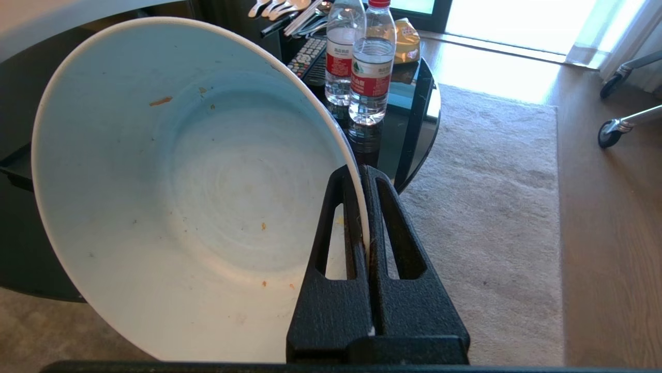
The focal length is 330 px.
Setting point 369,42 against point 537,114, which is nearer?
point 369,42

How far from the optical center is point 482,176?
1.104 m

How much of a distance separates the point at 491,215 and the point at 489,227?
4.7 centimetres

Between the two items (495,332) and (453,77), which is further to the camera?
(453,77)

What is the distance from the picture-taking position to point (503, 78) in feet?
4.965

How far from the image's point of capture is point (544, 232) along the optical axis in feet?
3.141

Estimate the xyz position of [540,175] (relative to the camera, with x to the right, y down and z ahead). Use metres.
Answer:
(0.703, -0.038, 1.111)

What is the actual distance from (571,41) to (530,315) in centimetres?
149.2

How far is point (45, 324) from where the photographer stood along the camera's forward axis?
77.6 centimetres

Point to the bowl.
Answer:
(186, 192)

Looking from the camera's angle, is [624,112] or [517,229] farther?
[624,112]

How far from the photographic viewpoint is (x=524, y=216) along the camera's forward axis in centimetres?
99.7

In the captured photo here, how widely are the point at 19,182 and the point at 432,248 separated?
873 mm

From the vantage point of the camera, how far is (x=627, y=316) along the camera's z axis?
2.623ft

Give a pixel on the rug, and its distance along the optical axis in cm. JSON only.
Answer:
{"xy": [481, 207], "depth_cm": 101.6}

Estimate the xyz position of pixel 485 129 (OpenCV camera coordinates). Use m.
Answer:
(0.590, -0.221, 1.274)

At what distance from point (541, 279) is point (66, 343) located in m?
1.160

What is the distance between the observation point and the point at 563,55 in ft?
5.372

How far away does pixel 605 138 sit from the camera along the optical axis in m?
1.194
